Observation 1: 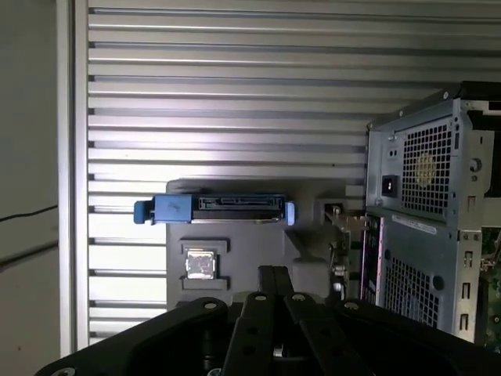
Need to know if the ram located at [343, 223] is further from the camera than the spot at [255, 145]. no
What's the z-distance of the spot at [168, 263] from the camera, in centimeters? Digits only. 37.7
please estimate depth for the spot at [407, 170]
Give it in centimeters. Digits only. 30.6
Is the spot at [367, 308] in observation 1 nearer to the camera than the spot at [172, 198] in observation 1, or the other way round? spot at [367, 308] in observation 1
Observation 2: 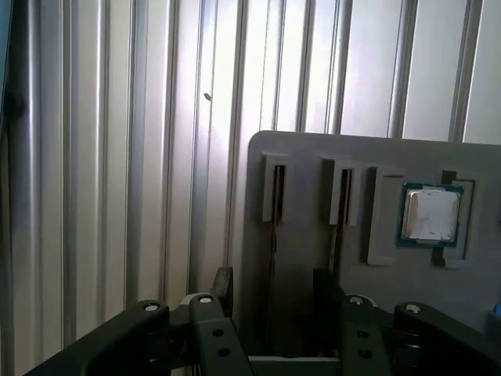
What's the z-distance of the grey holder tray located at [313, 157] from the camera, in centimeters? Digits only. 18.3
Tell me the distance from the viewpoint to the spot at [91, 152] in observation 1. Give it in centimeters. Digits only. 37.7
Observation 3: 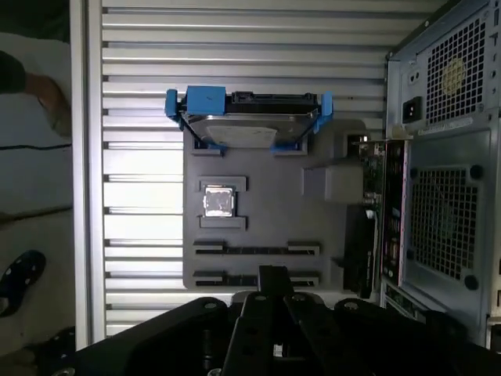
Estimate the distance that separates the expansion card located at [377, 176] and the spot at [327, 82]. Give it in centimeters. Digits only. 14.1
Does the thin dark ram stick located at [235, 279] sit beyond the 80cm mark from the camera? no
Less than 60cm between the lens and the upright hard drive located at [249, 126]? yes
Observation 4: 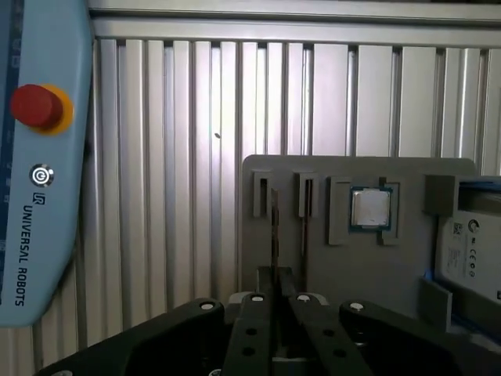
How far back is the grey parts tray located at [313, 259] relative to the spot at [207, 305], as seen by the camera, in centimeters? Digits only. 16.5
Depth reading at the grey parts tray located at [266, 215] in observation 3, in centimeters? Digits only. 36.9
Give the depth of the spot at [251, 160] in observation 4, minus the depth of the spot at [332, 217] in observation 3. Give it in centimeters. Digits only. -10.6
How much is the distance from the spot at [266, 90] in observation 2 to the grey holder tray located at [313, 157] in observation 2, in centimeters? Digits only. 4.9
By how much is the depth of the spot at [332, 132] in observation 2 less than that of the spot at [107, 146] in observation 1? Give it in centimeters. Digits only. 18.9
